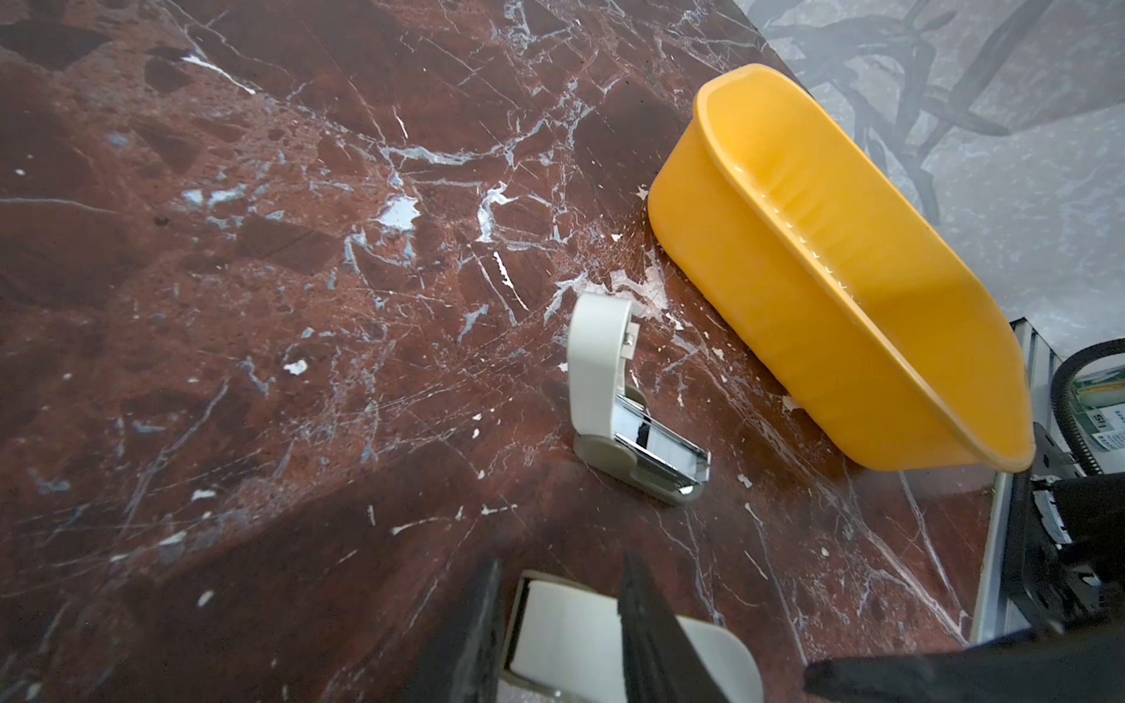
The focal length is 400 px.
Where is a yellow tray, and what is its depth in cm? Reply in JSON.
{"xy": [791, 292], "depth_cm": 19.8}
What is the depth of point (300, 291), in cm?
14.8
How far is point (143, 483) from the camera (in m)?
0.11
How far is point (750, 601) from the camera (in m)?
0.17
